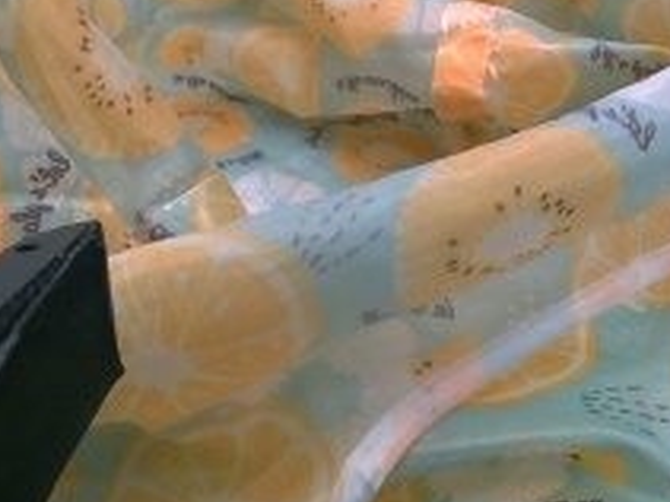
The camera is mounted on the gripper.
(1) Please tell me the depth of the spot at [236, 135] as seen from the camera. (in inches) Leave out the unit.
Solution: 9.6
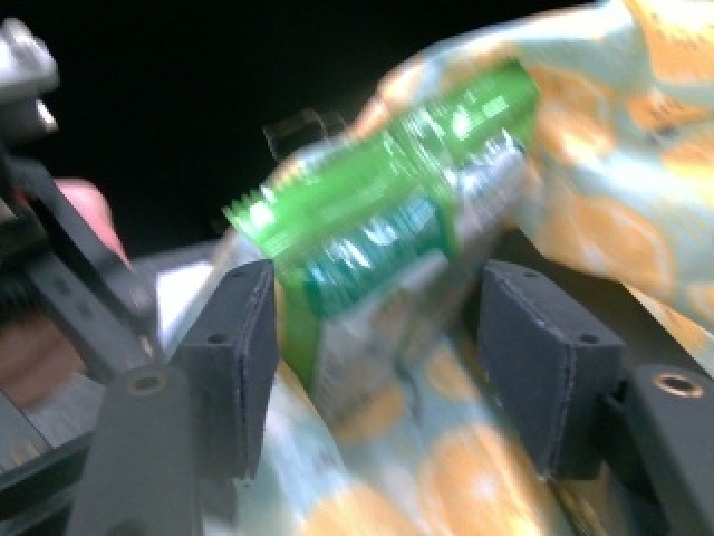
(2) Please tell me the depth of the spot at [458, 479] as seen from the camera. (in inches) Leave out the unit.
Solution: 7.5
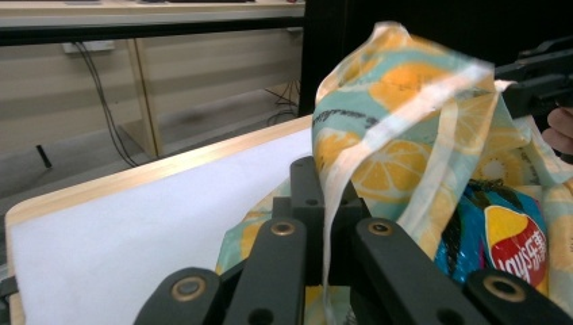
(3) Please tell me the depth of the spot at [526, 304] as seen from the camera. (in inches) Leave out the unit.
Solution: 2.0
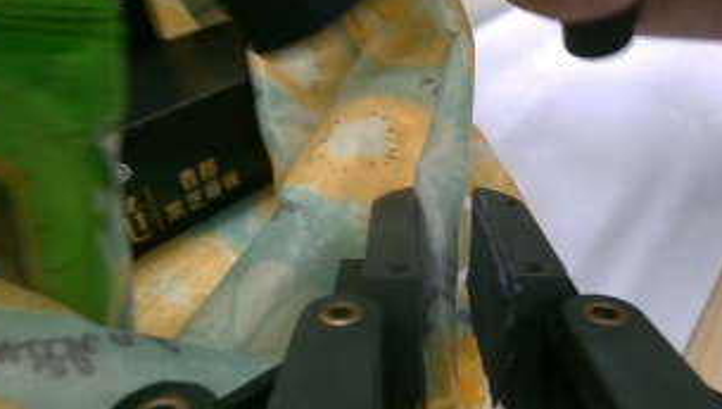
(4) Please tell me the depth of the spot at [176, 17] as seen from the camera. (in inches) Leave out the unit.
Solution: 8.4
